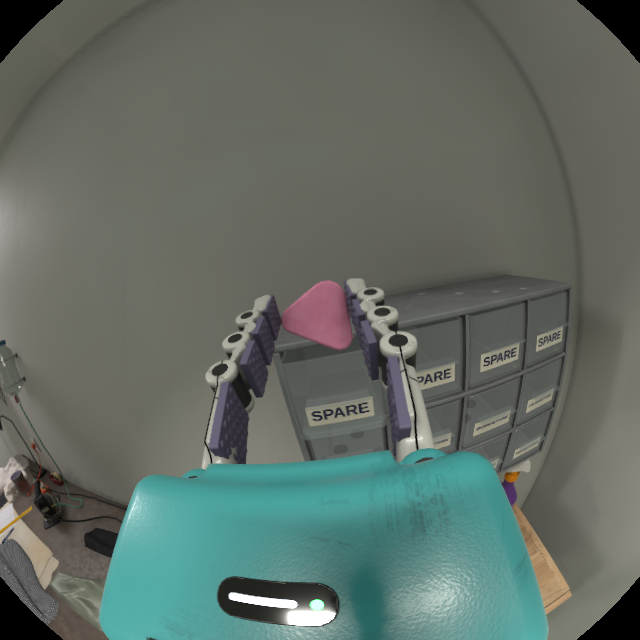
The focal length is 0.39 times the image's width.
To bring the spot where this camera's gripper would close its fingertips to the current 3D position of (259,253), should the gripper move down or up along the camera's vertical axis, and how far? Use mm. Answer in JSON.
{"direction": "up", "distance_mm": 100}

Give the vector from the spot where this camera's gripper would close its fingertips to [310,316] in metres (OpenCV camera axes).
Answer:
(-0.001, 0.000, 0.017)

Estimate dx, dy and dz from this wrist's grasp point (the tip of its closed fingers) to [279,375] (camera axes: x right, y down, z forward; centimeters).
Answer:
(-3.4, 5.7, 8.5)

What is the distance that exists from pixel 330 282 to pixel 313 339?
0.132ft

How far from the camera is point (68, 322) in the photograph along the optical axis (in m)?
0.396

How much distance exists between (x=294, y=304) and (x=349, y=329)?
0.041 m

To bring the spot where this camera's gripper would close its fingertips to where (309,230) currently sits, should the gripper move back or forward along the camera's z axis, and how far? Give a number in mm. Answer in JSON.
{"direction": "forward", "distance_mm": 209}

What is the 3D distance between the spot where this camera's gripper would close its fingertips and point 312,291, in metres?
0.024

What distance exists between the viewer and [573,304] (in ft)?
1.226

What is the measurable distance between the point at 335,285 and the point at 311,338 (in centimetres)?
3.9

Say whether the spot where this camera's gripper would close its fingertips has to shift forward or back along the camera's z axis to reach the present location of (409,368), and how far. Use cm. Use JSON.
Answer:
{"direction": "back", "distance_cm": 6.3}

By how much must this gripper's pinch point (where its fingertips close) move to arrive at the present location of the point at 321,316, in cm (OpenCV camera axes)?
(0.6, 0.0, 1.7)

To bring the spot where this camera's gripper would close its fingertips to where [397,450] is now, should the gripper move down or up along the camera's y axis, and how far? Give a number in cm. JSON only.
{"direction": "down", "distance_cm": 4.1}

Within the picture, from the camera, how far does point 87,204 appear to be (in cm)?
33.6

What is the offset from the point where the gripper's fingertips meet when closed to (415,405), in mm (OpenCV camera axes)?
(33, 28, -84)

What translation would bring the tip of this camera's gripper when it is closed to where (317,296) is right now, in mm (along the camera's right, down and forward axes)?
(4, -13, 17)

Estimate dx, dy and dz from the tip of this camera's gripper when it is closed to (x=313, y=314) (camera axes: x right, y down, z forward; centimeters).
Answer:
(0.1, -0.1, 1.7)

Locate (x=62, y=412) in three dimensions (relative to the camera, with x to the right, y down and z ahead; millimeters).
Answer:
(-881, 317, 468)

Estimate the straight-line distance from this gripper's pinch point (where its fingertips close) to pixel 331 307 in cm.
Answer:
2.2

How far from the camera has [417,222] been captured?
0.352 m
